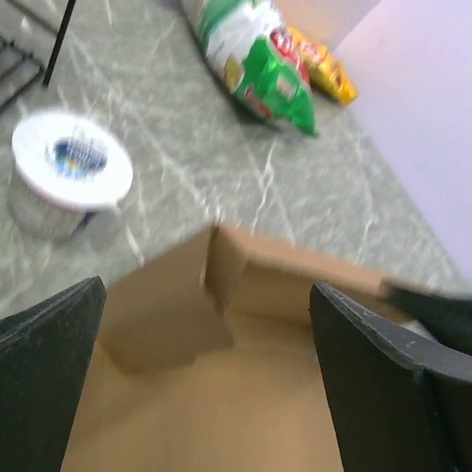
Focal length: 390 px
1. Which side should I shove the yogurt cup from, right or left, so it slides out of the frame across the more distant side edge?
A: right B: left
B
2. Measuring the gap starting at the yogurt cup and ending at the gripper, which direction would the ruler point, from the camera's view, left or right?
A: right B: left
A
